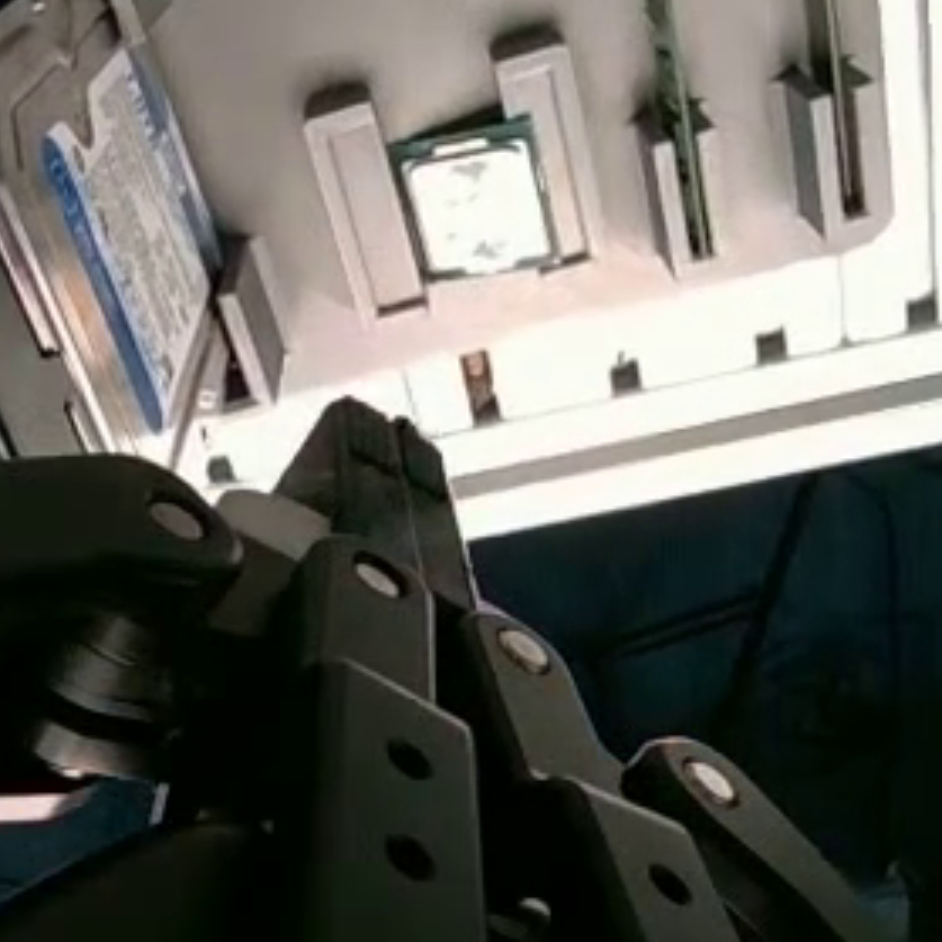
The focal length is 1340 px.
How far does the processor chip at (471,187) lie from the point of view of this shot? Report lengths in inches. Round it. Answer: That's 13 inches.
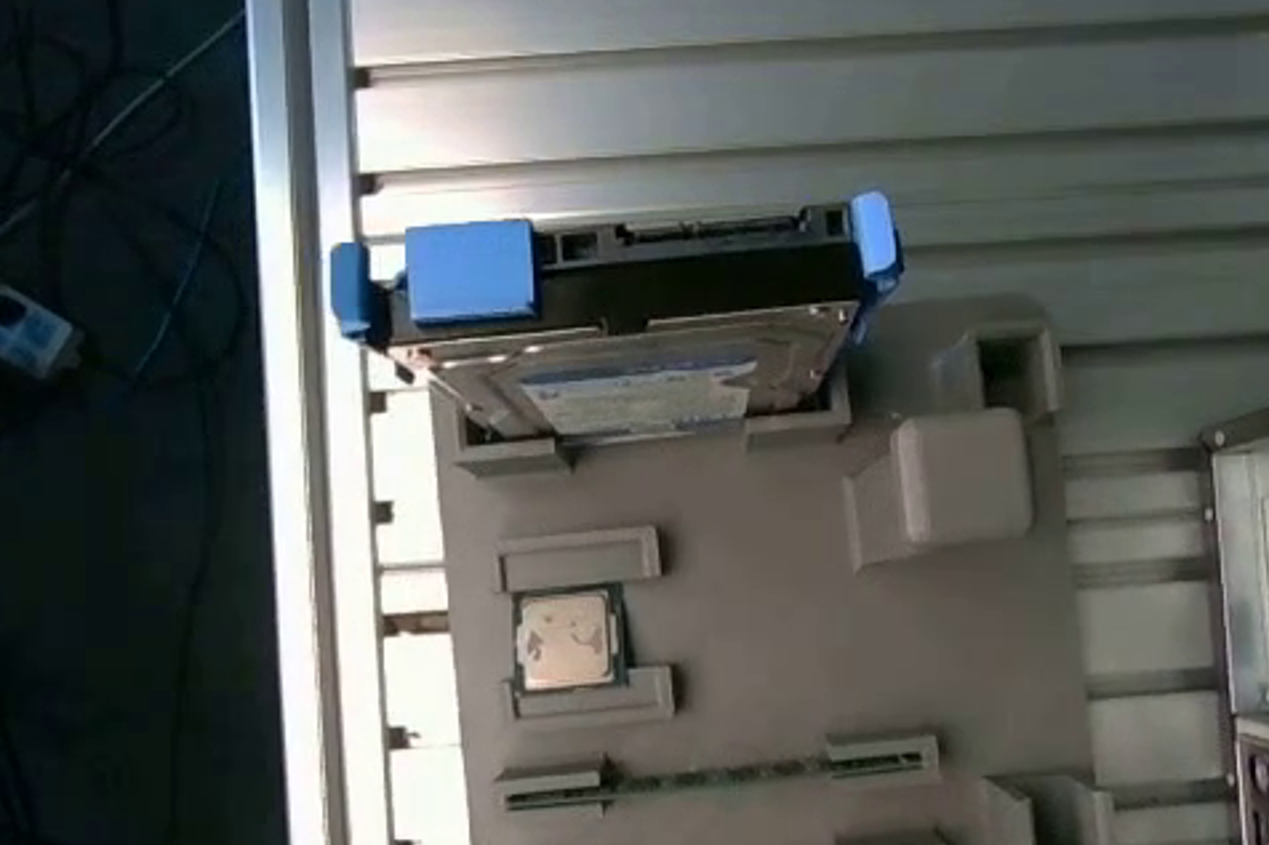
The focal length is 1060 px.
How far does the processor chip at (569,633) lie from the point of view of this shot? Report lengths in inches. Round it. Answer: That's 14 inches.
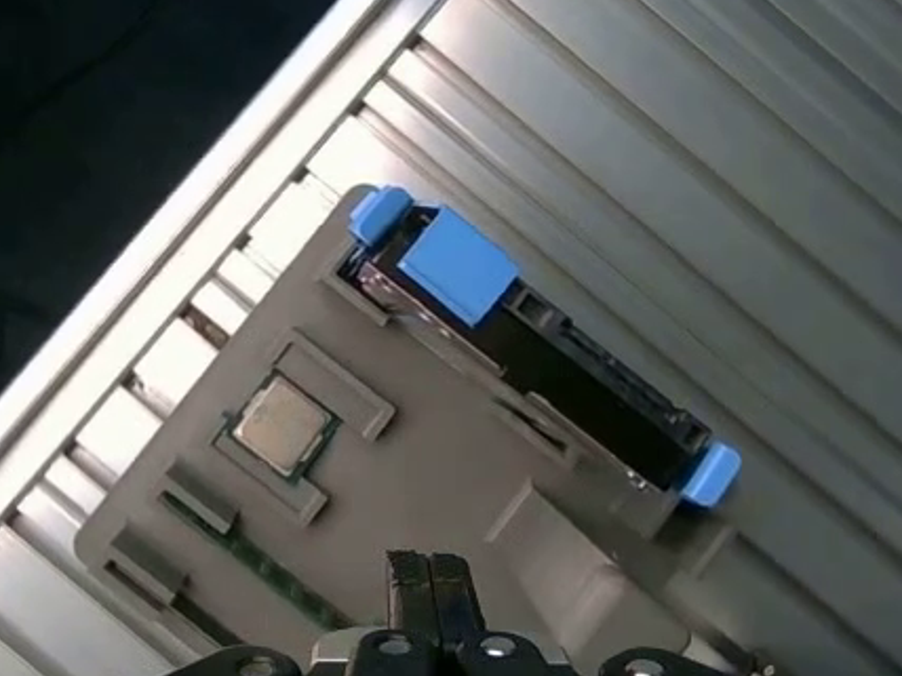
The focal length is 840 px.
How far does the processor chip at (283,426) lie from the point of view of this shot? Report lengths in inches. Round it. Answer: That's 14 inches.
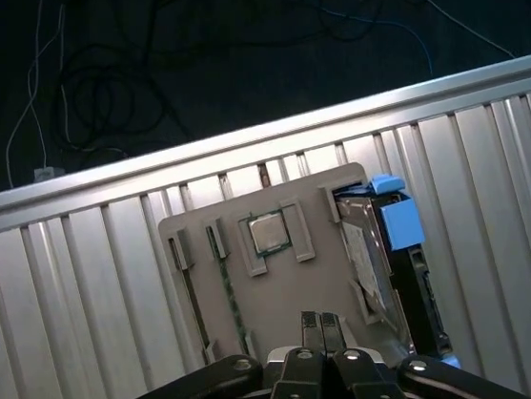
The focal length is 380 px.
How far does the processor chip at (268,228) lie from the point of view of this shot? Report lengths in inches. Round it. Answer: That's 14 inches.
